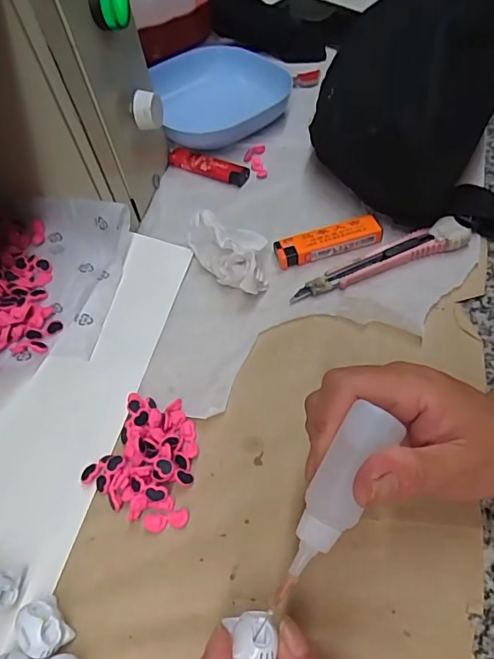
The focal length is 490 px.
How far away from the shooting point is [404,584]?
0.234 metres

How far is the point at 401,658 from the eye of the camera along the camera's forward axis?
21.5 cm

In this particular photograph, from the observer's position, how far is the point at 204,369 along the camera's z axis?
0.326 metres

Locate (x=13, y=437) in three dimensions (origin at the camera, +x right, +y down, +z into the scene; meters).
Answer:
(-0.141, 0.066, 0.296)

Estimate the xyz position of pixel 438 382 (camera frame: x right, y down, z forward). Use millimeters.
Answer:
(84, 23, 208)

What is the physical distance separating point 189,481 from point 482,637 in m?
0.168

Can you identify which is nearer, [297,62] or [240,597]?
[240,597]

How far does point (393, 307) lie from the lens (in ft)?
1.098

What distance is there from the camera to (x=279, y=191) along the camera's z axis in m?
0.419

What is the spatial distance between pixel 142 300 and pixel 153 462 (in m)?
0.129

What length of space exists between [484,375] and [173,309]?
21.5 centimetres

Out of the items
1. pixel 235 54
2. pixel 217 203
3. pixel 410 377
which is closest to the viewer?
pixel 410 377

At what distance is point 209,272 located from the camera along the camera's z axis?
0.370m

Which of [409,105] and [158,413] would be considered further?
[409,105]

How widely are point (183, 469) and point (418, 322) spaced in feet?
0.591

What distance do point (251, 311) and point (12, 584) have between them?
8.45 inches

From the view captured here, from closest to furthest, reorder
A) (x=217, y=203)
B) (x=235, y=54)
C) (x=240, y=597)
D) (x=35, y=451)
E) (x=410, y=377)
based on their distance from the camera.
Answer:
1. (x=410, y=377)
2. (x=240, y=597)
3. (x=35, y=451)
4. (x=217, y=203)
5. (x=235, y=54)

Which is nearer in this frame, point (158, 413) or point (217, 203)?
point (158, 413)

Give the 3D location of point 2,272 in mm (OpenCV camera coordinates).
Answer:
(-174, -40, 358)

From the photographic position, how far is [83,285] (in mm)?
355

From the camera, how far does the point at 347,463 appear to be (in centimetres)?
18.8

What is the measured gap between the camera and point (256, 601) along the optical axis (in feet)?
0.790

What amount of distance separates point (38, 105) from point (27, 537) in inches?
10.36
